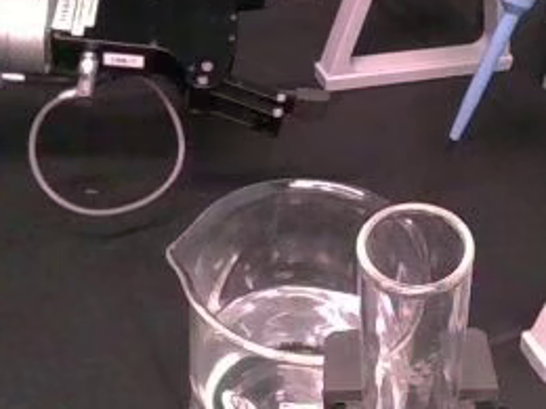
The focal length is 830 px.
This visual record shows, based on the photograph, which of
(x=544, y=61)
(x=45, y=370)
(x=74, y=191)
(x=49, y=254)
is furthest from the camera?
(x=544, y=61)

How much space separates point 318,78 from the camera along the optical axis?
626mm

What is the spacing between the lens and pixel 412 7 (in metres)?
0.731

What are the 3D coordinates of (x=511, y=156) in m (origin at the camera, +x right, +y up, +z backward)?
(0.168, 0.034, -0.573)

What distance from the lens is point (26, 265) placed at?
465 mm

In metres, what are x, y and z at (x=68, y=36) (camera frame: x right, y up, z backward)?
(-0.105, 0.087, -0.429)

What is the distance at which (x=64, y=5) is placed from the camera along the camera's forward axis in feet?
1.436

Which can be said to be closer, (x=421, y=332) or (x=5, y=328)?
(x=421, y=332)

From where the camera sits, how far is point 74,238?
18.94 inches

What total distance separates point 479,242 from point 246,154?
0.161 m

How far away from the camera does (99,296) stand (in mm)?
450

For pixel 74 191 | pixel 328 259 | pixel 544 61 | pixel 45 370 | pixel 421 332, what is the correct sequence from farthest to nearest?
1. pixel 544 61
2. pixel 74 191
3. pixel 45 370
4. pixel 328 259
5. pixel 421 332

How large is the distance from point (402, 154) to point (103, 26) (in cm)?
23.0

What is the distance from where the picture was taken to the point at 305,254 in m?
0.365

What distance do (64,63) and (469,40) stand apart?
38.2 centimetres

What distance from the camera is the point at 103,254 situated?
0.472m

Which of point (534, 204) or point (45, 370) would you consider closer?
point (45, 370)

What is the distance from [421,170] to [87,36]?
24.2cm

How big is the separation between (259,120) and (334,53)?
7.38 inches

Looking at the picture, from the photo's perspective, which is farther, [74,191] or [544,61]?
[544,61]

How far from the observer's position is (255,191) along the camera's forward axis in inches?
13.31

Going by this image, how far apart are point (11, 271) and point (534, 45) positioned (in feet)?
2.653

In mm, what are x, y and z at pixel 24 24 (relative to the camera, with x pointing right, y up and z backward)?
(-126, 92, -423)
